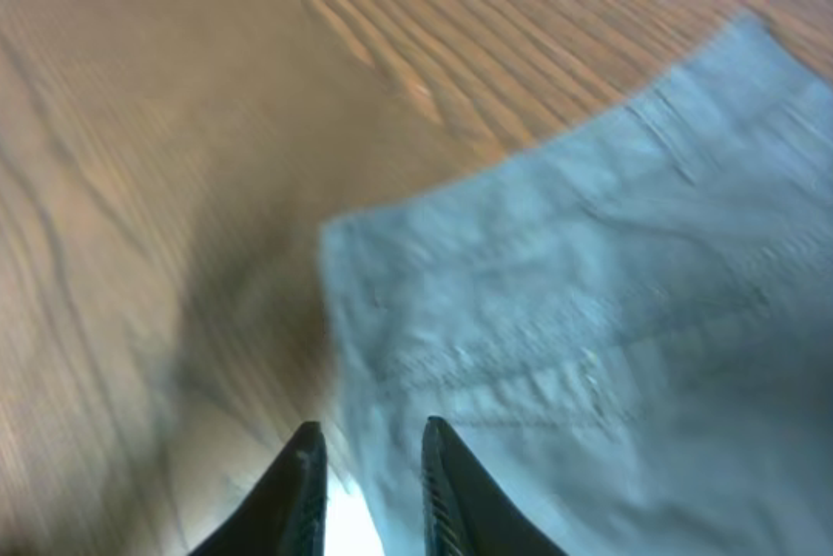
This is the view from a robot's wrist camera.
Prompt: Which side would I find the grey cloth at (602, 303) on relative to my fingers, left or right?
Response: Right

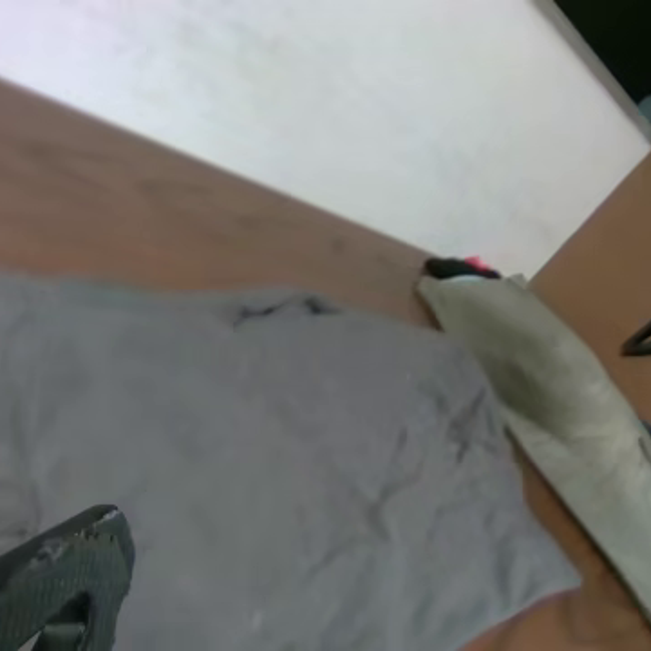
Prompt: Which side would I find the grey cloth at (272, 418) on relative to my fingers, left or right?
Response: Left

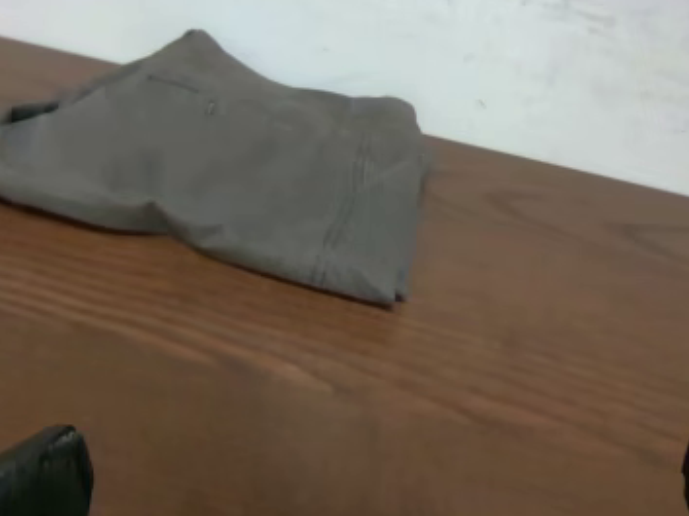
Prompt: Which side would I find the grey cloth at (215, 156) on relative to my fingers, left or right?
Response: Left

